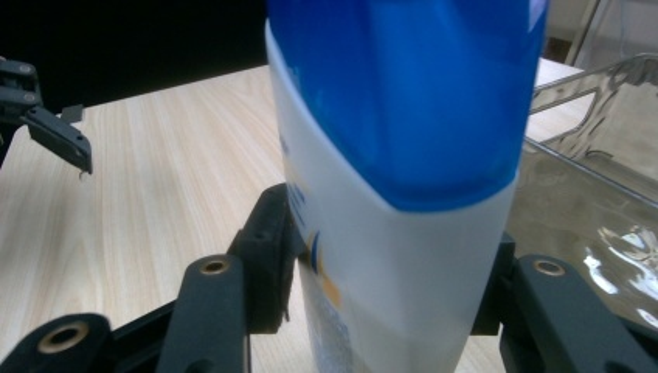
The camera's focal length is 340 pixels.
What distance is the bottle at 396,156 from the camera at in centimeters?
3.6 cm

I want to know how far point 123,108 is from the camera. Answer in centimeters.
38.2 cm

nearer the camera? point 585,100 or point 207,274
point 207,274

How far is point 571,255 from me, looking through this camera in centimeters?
14.9 cm

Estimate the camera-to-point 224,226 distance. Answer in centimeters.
23.0 cm

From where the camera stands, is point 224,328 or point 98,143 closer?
point 224,328

